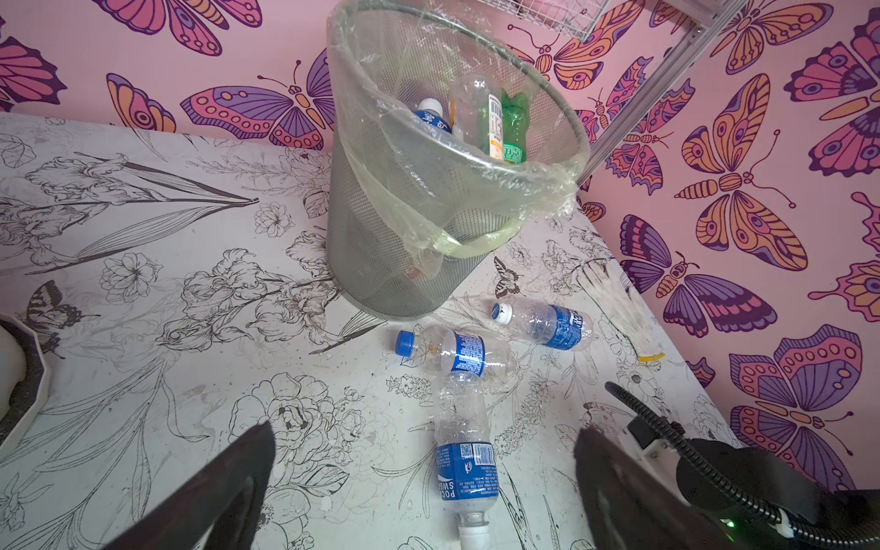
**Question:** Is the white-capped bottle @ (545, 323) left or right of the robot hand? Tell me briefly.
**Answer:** Right, as far as I can tell.

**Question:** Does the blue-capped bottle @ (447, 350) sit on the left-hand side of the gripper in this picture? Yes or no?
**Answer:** no

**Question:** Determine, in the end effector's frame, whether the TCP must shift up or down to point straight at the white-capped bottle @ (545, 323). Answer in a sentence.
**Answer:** It's down in the gripper's frame.

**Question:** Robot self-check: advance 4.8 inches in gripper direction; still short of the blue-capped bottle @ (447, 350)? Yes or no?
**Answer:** yes

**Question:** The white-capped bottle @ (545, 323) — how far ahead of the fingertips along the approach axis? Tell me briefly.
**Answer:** Approximately 13.2 inches.

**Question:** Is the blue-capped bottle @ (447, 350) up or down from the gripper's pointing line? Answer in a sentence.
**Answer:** Move down.

